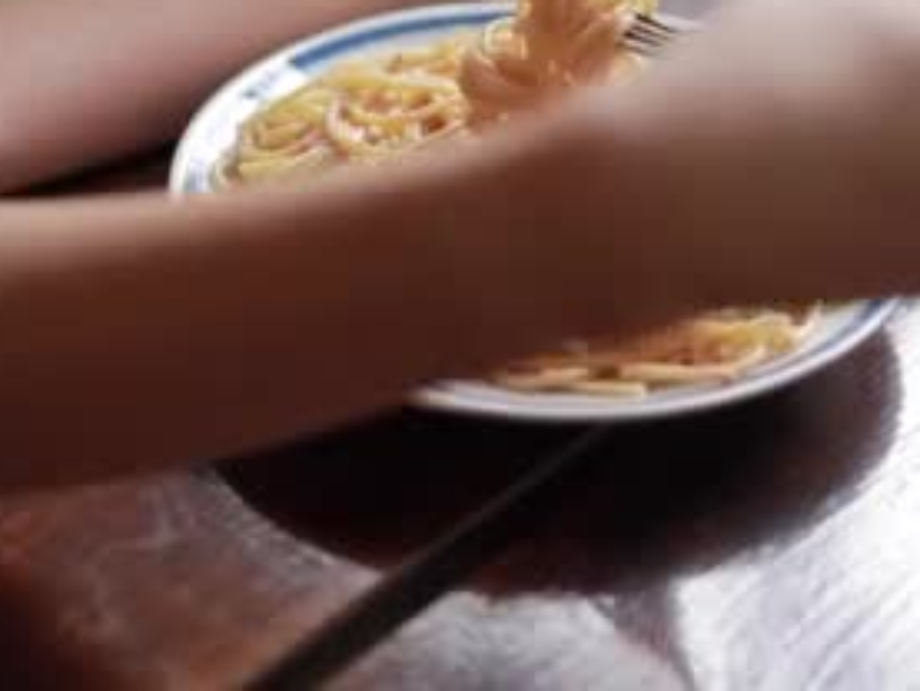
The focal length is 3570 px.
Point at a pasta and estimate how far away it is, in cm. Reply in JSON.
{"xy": [489, 91], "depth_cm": 110.4}
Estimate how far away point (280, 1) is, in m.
1.196
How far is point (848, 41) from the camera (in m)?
0.916
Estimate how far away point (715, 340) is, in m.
1.053
